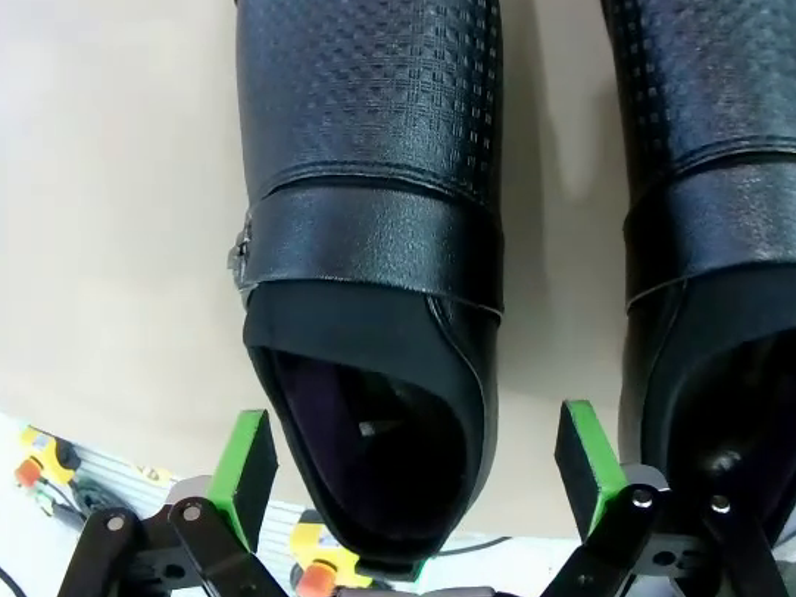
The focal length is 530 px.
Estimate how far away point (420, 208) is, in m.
0.12
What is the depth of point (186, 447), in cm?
33.3
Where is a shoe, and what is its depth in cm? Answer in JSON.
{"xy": [370, 33], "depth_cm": 12.4}
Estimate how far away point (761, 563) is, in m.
0.07
